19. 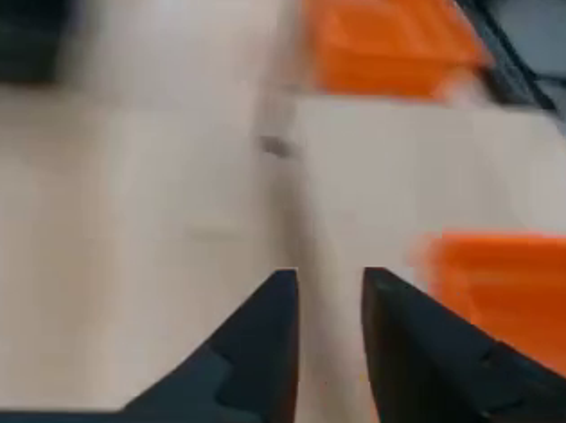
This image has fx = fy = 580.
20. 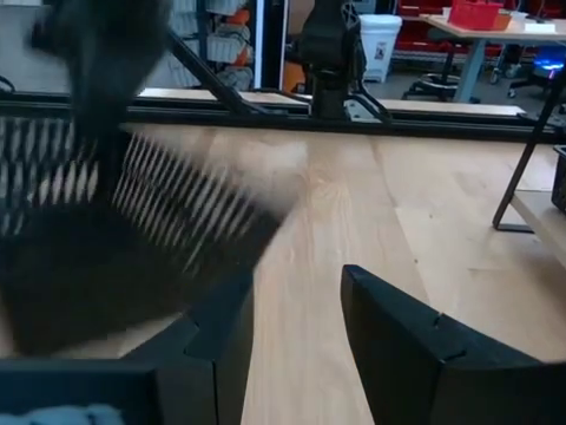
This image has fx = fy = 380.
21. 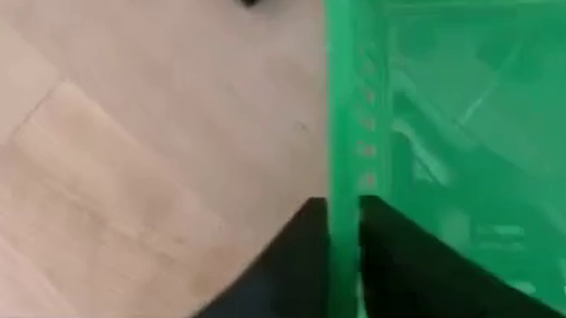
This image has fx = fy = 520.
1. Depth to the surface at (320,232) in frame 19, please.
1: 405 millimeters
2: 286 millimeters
2
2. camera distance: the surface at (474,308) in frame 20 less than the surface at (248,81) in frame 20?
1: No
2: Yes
2
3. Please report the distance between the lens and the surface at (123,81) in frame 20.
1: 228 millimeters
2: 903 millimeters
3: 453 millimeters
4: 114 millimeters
1
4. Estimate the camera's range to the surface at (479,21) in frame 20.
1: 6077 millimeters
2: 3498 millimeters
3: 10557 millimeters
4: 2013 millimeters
4
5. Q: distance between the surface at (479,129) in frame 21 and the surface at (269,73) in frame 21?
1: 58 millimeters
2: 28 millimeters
1
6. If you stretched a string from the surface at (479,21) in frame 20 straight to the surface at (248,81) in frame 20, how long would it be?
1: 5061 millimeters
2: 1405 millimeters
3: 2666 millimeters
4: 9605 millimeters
2
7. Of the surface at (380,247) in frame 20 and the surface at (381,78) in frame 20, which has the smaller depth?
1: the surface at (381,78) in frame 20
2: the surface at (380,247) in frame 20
2
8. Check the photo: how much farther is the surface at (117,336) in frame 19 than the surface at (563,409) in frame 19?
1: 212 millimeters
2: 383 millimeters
1
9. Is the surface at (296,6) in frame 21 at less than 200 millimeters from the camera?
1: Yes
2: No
1
